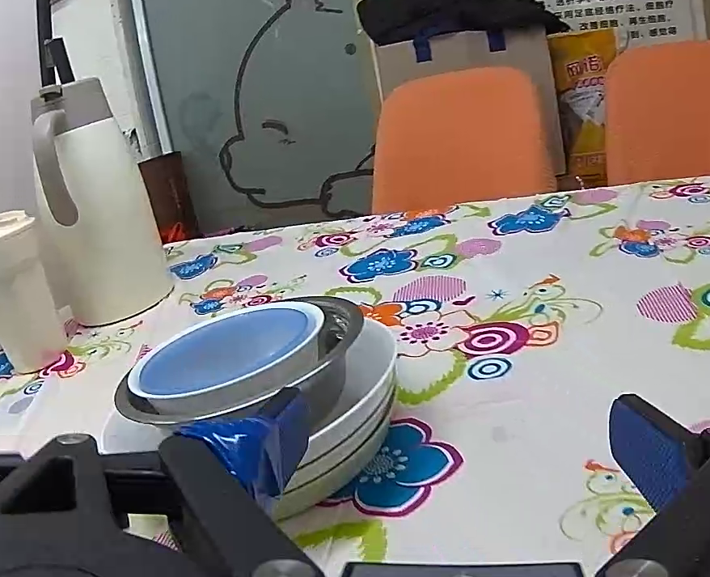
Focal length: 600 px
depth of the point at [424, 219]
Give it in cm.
70.3 cm

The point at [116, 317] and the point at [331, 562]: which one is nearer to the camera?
The point at [331, 562]

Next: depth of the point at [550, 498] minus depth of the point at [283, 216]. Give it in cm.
-167.1 cm

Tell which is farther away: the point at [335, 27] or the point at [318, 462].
The point at [335, 27]

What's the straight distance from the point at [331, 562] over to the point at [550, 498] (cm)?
10.0 cm

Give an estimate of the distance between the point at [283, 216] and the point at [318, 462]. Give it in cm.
169.0 cm

